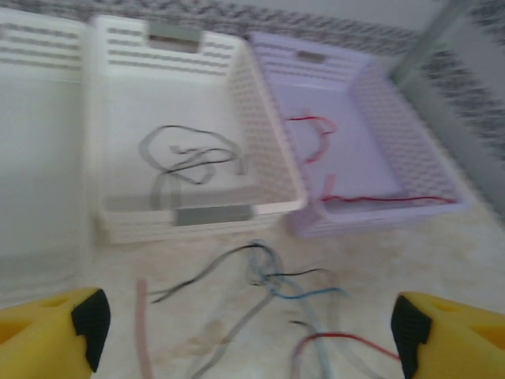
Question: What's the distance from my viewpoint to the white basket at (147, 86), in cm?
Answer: The z-distance from the camera to the white basket at (147, 86) is 45.9 cm.

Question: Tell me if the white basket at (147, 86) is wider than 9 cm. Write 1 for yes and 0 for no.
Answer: 1

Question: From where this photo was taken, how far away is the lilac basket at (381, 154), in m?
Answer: Measured from the camera, the lilac basket at (381, 154) is 0.560 m away.

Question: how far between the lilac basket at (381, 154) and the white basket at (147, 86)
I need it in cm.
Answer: The segment joining the lilac basket at (381, 154) and the white basket at (147, 86) has a length of 41.3 cm.

